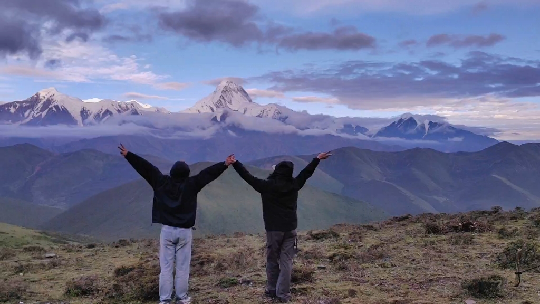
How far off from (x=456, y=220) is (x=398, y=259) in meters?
7.14

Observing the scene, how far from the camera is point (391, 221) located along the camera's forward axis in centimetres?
2686

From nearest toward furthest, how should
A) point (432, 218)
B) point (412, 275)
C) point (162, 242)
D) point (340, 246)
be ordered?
point (162, 242) < point (412, 275) < point (340, 246) < point (432, 218)

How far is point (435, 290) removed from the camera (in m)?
10.7

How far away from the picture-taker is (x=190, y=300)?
10.4 metres

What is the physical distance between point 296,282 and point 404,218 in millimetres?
17358

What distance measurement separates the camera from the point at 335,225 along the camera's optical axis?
2841cm

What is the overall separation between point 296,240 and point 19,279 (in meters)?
9.77

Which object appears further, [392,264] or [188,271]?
[392,264]

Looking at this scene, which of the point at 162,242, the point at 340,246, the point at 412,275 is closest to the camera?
the point at 162,242

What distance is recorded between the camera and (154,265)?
569 inches

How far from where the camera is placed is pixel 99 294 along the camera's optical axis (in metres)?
11.6

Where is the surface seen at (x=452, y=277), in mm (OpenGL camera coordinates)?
(5030, -3462, -11672)

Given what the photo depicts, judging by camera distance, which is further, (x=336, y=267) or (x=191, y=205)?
(x=336, y=267)

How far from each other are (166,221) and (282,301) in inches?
131

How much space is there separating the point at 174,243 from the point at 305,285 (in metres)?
3.90

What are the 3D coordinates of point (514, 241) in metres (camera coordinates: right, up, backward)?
(8.48, -3.11, -14.68)

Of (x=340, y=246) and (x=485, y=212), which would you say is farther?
(x=485, y=212)

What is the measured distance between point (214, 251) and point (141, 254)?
3814 millimetres

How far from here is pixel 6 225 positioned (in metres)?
60.6

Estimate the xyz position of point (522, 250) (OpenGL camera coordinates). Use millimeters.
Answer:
(7678, -2986, -12875)

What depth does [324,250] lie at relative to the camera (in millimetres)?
16922

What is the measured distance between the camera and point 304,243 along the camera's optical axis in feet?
65.9
